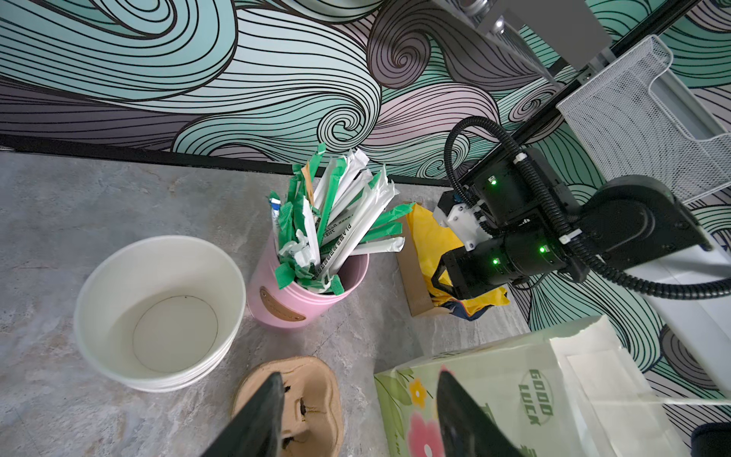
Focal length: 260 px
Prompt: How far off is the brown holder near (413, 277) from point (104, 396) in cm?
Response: Roughly 42.0 cm.

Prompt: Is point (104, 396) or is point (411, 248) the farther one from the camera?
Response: Point (411, 248).

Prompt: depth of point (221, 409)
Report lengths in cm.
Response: Roughly 28.4 cm.

